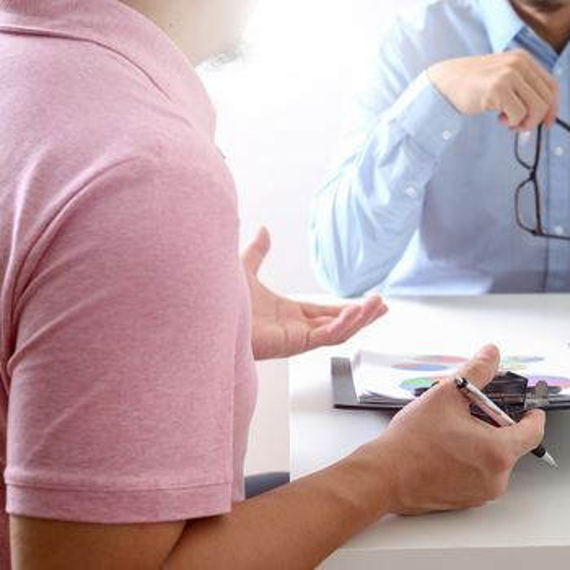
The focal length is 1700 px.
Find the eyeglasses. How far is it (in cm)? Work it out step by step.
Position in the image: (536, 186)
Edges: (544, 236), (557, 119)
Span in pixels = √((557 - 544)² + (236 - 119)²) = 118 px
Actual span ≈ 14.4 cm
Depth = focal length × actual span / span in pixels = 1700 × 14.4 / 118 = 207.5 cm
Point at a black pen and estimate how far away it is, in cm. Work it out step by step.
Position in the image: (495, 412)
Edges: (455, 378), (556, 466)
Span in pixels = √((556 - 455)² + (466 - 378)²) = 134 px
Actual span ≈ 9.8 cm
Depth = focal length × actual span / span in pixels = 1700 × 9.8 / 134 = 124.3 cm
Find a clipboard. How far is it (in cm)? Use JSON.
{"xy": [352, 399], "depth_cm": 138.7}
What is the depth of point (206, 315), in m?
1.059
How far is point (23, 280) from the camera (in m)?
1.031
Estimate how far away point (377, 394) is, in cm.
136.1
